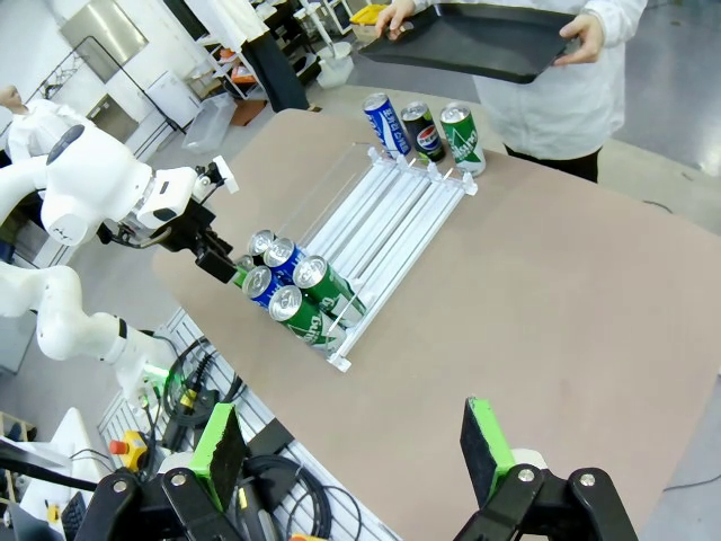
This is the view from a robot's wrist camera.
Of the brown table at (563, 293) and the point at (37, 65), nearest the camera position is the brown table at (563, 293).
Depth comparison of the point at (535, 290) and the point at (43, 461): the farther is the point at (43, 461).
The z-distance from the camera to the point at (245, 433) is 80.1 cm.
